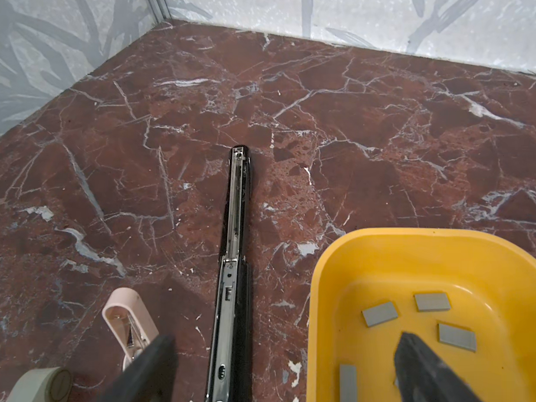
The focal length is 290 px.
| tool-frame move to the yellow tray near (x=534, y=370) | right 17.9 centimetres, then down 11.8 centimetres, then forward 6.3 centimetres |
